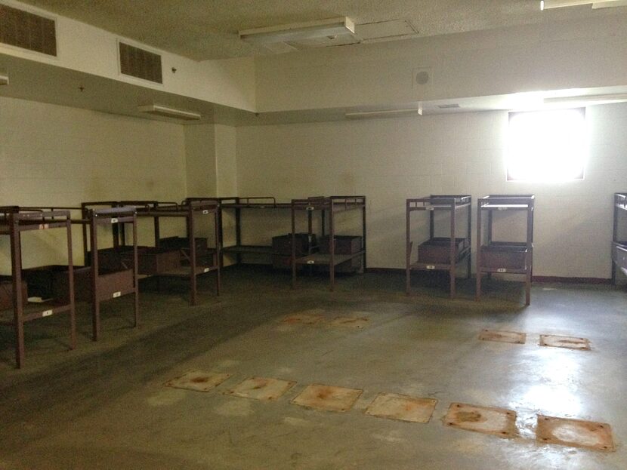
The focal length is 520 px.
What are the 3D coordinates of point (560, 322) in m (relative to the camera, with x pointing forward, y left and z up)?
(5.42, -2.56, -0.91)

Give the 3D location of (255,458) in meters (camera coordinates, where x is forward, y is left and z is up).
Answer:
(2.82, 0.31, -1.21)

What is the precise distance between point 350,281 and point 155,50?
4.12m

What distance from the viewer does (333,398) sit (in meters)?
3.58

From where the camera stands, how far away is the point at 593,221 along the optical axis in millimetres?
7375

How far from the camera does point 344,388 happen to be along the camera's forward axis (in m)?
3.74

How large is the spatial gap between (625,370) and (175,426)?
11.0 feet

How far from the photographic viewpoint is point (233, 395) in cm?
366

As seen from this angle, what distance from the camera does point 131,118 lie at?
7852 millimetres

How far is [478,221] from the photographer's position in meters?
6.29

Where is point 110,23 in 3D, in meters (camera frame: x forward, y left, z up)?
(4.84, 1.88, 1.97)

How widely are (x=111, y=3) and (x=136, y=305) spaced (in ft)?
9.39

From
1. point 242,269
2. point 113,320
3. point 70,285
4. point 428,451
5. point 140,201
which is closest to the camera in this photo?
point 428,451

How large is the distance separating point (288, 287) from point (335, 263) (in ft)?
2.65

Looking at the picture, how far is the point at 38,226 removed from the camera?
4270mm

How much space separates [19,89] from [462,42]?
5328 mm

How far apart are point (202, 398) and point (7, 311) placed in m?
2.37

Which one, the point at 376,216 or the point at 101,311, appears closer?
the point at 101,311

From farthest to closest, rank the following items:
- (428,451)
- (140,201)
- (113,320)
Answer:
(140,201) → (113,320) → (428,451)

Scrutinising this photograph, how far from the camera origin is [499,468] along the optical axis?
8.72ft

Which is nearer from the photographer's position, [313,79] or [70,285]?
[70,285]

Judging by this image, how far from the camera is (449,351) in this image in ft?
14.8

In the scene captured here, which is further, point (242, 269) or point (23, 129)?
point (242, 269)
